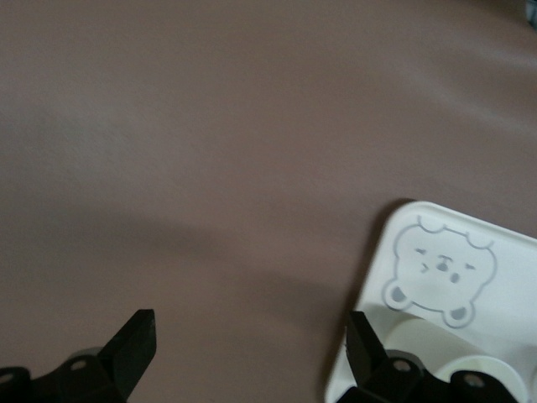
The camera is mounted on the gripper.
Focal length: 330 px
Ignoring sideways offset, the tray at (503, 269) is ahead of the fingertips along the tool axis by 13.9 centimetres.
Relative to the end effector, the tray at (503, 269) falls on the right.
